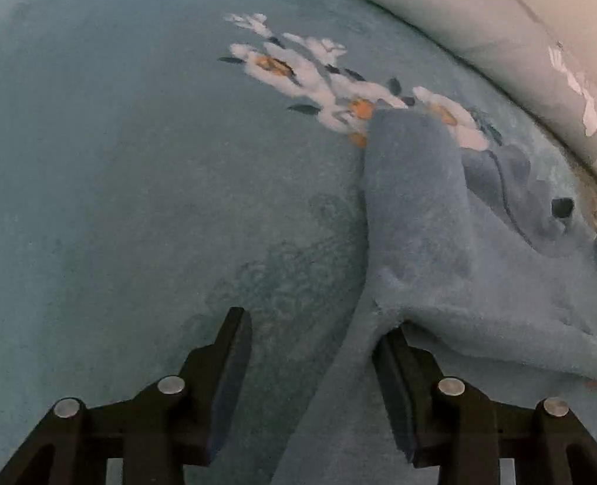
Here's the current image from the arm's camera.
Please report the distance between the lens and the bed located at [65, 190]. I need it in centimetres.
12.0 centimetres
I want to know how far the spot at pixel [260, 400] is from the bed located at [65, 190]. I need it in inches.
4.2 inches
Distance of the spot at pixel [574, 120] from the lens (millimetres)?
325 millimetres
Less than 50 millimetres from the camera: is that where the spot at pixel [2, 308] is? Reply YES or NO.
NO
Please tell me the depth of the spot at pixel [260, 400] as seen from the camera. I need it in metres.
0.116 metres
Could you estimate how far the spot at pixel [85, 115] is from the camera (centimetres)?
13.7 centimetres
